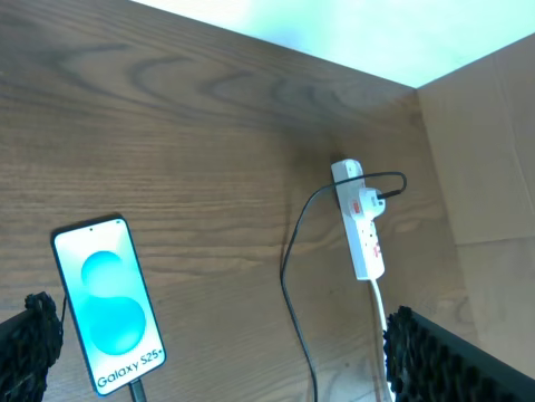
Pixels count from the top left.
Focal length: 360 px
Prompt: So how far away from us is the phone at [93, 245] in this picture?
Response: 35.2 cm

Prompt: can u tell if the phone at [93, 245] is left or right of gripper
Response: Left

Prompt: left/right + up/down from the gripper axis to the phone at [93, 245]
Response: 12.9 cm to the left, then 12.1 cm down

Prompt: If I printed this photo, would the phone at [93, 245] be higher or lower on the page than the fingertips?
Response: Higher

